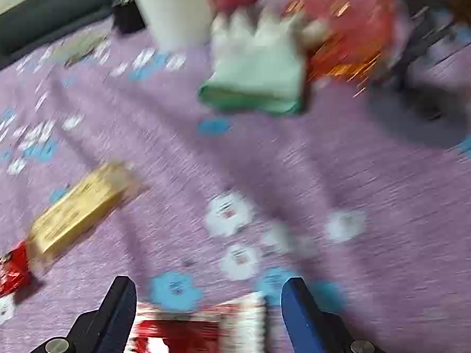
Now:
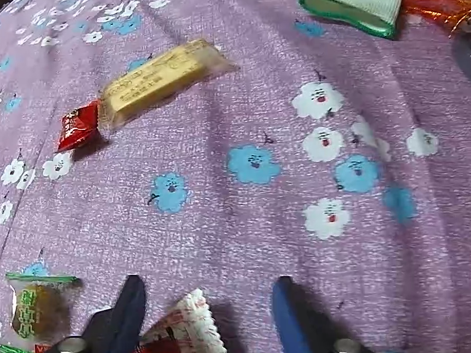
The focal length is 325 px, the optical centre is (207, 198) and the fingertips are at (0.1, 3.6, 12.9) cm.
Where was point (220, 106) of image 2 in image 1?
[137, 235]
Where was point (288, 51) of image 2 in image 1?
[193, 165]
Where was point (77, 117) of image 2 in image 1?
[10, 261]
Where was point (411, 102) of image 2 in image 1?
[327, 182]
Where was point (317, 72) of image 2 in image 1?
[223, 181]
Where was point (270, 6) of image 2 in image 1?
[173, 110]
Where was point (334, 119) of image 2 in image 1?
[246, 233]
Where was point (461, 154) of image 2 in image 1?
[388, 223]
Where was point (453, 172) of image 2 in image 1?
[382, 246]
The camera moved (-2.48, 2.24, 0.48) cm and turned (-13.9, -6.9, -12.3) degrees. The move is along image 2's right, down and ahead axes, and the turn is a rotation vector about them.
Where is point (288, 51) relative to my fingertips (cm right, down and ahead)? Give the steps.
In image 1: (193, 165)
Lens distortion: too large to triangulate
Depth by eye: about 17.8 cm
Right of the camera: about 4.9 cm
Down from the camera: about -8.9 cm
From the fingertips = (right, down, depth) - fingertips = (4.9, -8.9, 17.8) - (0.1, 3.6, 12.9) = (4.8, -12.5, 4.9) cm
Between the fingers? no
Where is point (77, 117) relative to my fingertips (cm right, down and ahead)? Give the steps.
In image 1: (10, 261)
Lens distortion: too large to triangulate
Depth by eye: about 19.9 cm
Right of the camera: about -8.6 cm
Down from the camera: about -5.4 cm
From the fingertips = (right, down, depth) - fingertips = (-8.6, -5.4, 19.9) - (0.1, 3.6, 12.9) = (-8.7, -9.0, 7.0) cm
Between the fingers? no
